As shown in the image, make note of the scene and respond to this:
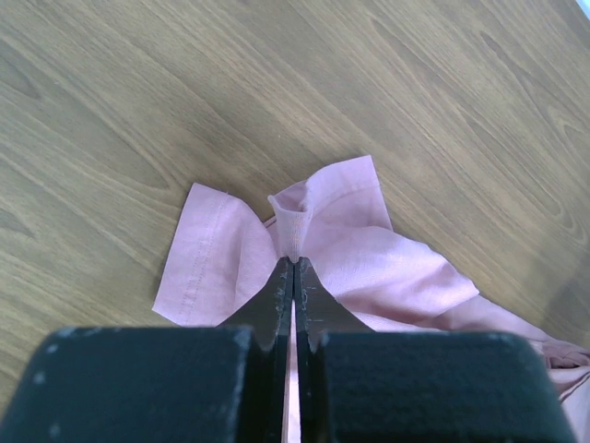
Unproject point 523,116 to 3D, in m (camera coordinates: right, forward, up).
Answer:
(0.223, 0.351, 0.100)

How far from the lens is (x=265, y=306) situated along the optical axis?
9.2 cm

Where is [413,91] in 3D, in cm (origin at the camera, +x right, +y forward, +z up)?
(10.1, 31.1, 11.0)

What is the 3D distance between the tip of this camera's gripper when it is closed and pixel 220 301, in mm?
133

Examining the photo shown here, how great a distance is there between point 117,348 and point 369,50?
0.315 m

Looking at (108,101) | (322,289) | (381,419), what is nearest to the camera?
(381,419)

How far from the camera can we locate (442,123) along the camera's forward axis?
0.321 meters

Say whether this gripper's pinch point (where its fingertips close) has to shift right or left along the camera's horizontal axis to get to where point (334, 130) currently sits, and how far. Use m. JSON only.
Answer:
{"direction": "right", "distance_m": 0.031}

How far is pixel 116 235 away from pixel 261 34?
0.180 m

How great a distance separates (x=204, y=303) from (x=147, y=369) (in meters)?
0.238

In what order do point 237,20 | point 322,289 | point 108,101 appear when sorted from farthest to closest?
point 237,20 > point 108,101 > point 322,289

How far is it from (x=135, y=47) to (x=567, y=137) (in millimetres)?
413

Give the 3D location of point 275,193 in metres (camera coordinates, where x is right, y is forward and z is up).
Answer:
(-0.017, 0.274, 0.020)

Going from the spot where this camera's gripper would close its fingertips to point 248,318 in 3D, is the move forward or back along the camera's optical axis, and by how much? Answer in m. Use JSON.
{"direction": "back", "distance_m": 0.065}

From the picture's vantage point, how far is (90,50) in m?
0.235

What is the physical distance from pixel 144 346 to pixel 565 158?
17.81 inches

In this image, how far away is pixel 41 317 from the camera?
228 millimetres

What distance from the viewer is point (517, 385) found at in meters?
0.030

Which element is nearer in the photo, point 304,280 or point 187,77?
point 304,280

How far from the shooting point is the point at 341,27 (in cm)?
29.0

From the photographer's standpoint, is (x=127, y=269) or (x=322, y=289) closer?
(x=322, y=289)

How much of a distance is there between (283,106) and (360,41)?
0.294 feet

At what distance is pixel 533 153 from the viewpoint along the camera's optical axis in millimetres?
355

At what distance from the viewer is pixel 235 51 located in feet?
0.867

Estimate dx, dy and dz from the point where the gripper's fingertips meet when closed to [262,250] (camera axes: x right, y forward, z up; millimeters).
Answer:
(-23, 100, -4)

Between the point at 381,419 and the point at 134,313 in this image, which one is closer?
the point at 381,419

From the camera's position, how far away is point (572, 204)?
373mm
